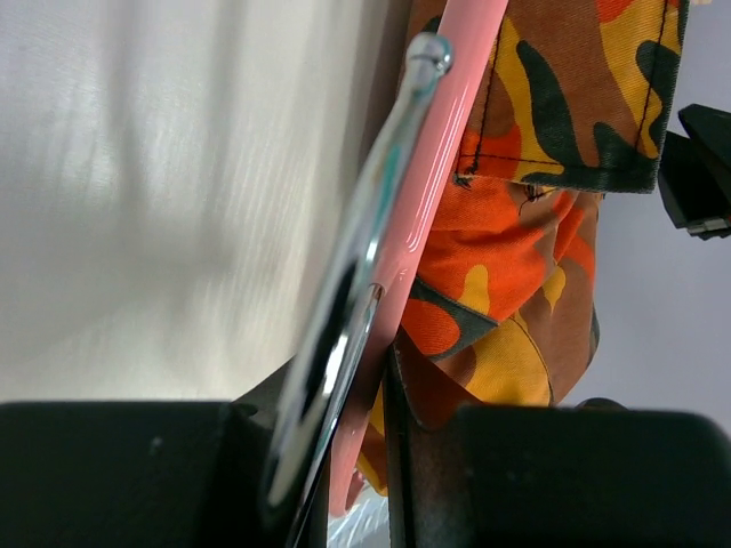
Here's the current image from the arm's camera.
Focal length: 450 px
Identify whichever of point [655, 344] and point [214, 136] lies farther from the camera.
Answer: Point [655, 344]
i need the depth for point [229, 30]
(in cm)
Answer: Around 12.6 centimeters
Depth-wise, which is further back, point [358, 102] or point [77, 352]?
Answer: Point [358, 102]
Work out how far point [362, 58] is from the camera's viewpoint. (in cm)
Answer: Around 16.9 centimeters
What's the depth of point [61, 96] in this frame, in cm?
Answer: Around 10.2 centimeters
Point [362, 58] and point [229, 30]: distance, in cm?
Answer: Around 5.8 centimeters
